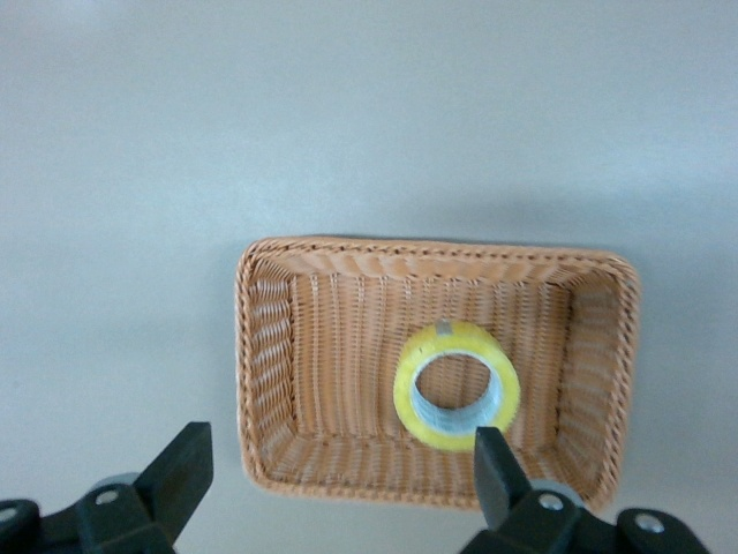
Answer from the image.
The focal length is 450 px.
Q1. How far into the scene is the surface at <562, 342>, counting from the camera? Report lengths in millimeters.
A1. 436 mm

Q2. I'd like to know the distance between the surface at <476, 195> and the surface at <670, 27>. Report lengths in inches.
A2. 8.7 in

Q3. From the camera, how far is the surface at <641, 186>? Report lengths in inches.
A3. 16.3 in

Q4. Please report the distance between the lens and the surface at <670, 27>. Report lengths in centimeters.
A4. 39.3 cm

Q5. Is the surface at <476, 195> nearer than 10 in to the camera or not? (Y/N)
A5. N

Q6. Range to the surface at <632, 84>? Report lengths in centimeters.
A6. 40.2 cm

